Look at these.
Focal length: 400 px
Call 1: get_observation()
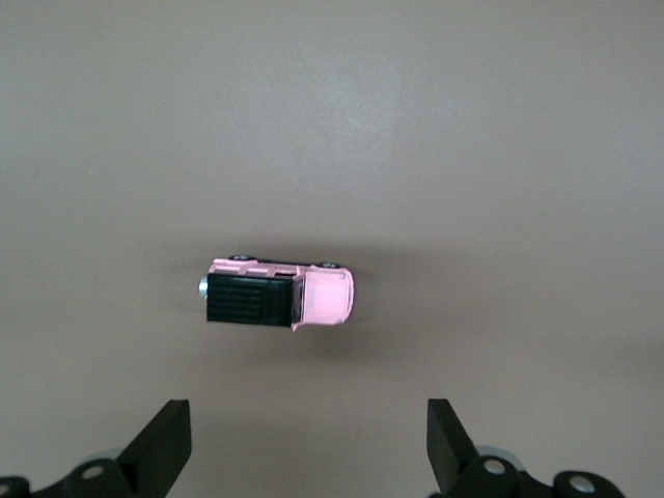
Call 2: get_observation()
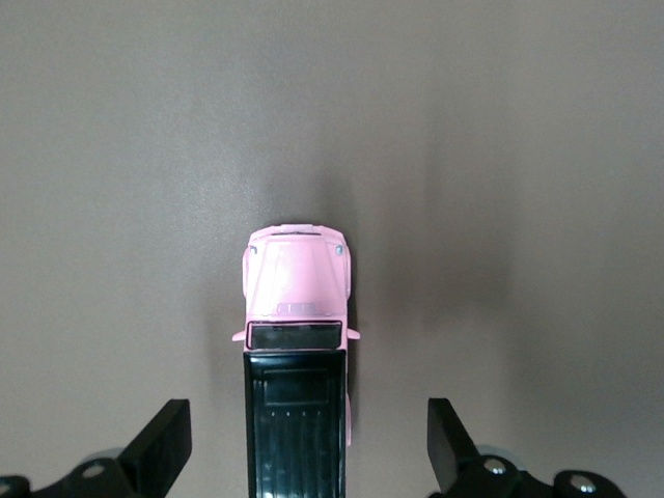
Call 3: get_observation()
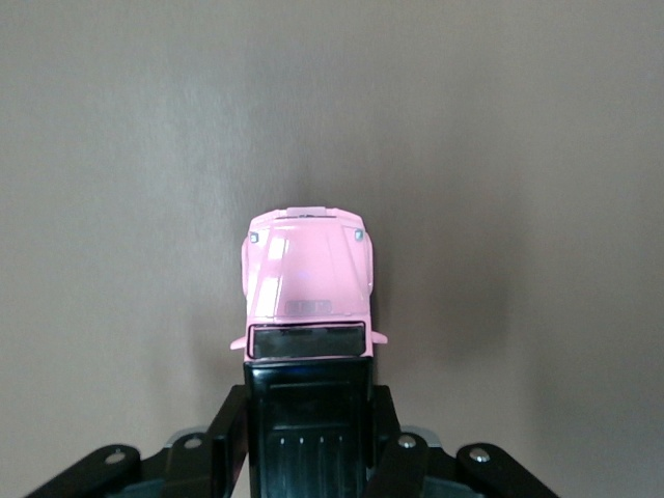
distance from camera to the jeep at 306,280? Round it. Around 14 centimetres.
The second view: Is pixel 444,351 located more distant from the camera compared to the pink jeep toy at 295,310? yes
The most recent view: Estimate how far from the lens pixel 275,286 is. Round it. About 14 centimetres.
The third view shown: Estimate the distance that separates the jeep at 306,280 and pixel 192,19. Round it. Straight line: 12 centimetres.
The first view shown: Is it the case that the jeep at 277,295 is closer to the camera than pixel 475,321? yes
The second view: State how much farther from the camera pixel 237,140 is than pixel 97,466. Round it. That's about 9 centimetres.
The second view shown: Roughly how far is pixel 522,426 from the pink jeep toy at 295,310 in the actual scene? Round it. Looks like 15 centimetres.
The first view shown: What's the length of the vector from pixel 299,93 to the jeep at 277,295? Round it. ~17 centimetres
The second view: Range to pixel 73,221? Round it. About 20 centimetres.
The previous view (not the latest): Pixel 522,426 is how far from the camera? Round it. Somewhere near 22 centimetres.
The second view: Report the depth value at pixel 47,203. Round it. Around 20 centimetres.
